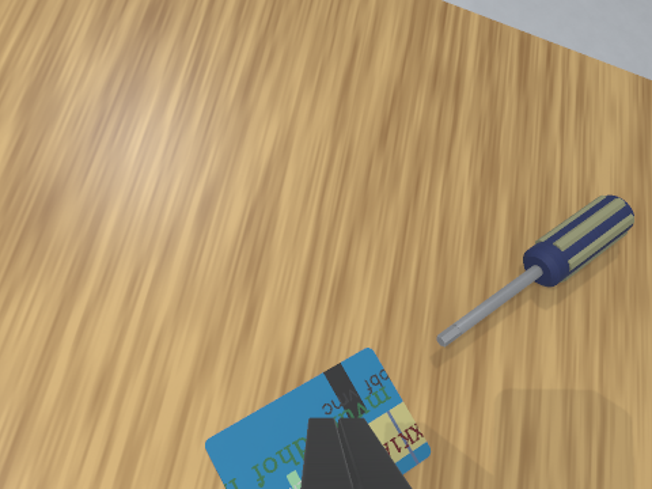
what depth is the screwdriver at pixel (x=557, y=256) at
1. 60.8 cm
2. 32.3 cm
2
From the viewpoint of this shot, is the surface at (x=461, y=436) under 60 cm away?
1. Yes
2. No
1
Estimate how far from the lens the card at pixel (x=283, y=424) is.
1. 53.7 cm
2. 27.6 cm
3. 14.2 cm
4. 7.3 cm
2
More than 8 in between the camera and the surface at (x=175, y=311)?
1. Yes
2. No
1
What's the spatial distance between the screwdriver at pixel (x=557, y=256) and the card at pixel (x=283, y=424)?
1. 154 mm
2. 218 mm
1
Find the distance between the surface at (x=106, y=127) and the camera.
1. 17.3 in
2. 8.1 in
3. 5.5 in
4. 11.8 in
4
